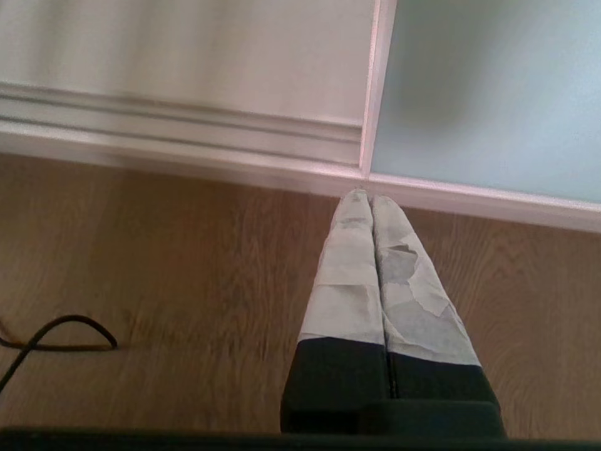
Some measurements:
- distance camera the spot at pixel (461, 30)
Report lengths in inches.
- 12.4in or so.
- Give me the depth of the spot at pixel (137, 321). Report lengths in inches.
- Somewhere near 25.5in.
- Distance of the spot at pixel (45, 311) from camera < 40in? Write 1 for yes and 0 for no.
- 1
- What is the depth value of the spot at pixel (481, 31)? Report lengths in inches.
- Roughly 12.3in.
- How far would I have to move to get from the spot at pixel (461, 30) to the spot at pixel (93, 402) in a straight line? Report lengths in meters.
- Best guess: 0.677m.
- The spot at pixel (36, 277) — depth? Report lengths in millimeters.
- 681mm.
